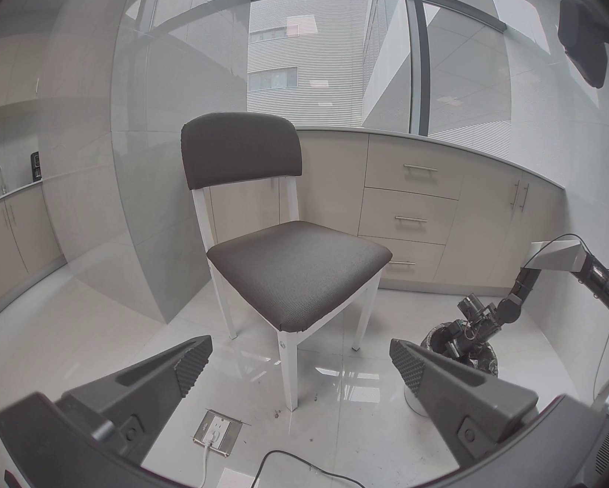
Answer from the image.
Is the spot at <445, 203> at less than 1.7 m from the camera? yes
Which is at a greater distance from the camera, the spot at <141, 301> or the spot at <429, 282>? the spot at <429, 282>
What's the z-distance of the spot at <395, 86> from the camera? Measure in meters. approx. 0.974 m
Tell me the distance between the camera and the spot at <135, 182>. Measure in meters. approx. 0.507 m
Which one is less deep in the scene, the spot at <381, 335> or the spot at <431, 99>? the spot at <381, 335>
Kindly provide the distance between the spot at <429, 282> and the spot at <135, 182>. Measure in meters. approx. 1.398 m
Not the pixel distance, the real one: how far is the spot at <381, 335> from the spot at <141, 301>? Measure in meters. approx. 1.098 m
